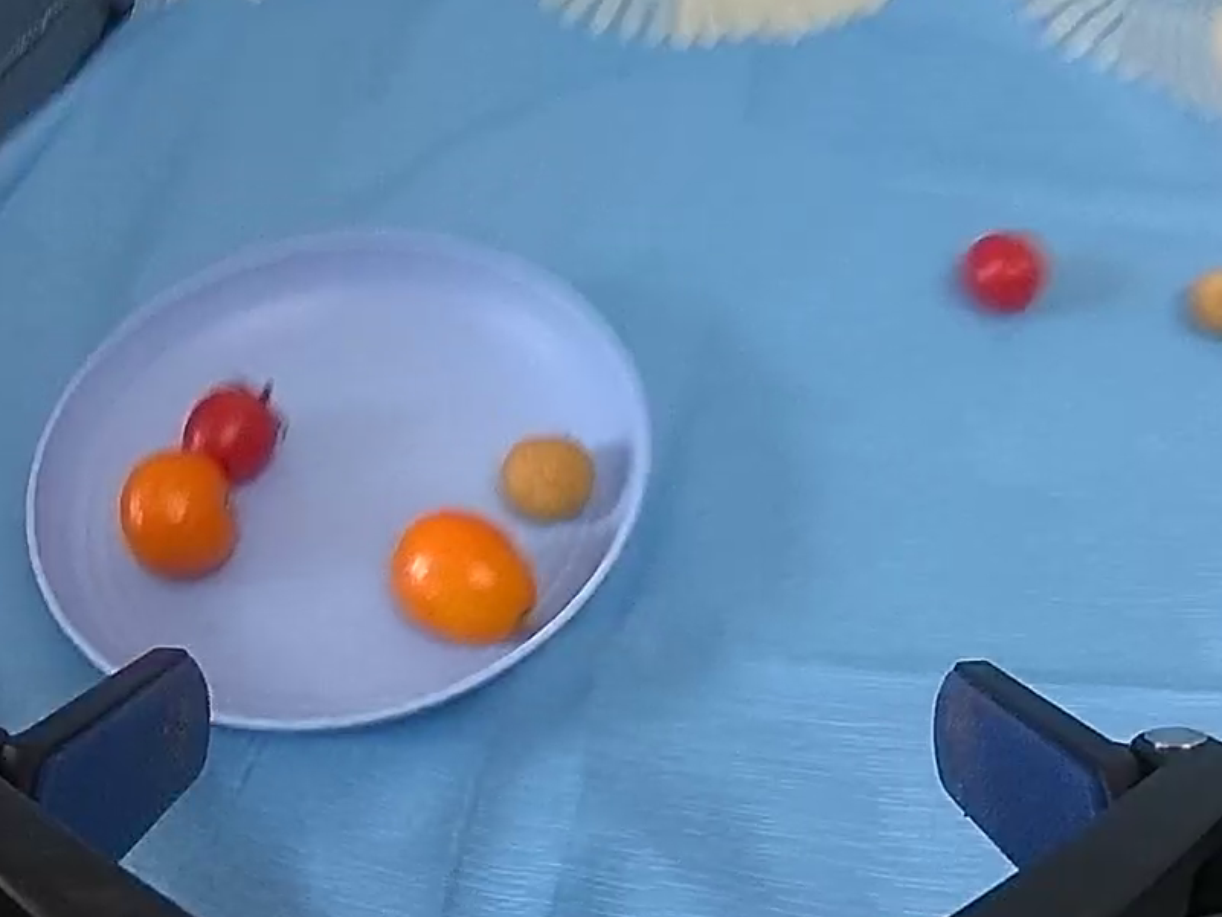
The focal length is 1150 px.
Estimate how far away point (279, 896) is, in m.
0.266
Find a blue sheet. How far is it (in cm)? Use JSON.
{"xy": [1175, 528], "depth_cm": 33.4}
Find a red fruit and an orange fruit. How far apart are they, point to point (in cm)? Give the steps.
Red fruit: pixel (234, 424), depth ≈ 35.0 cm
Orange fruit: pixel (463, 583), depth ≈ 30.5 cm
Offset in the image plane ≈ 8.8 cm
Depth offset = 35.0 − 30.5 = 4.5 cm
Straight-line distance = √(offset in the image plane² + depth offset²) = √(8.8² + 4.5²) = 9.9 cm
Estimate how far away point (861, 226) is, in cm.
44.1
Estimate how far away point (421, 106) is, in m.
0.502
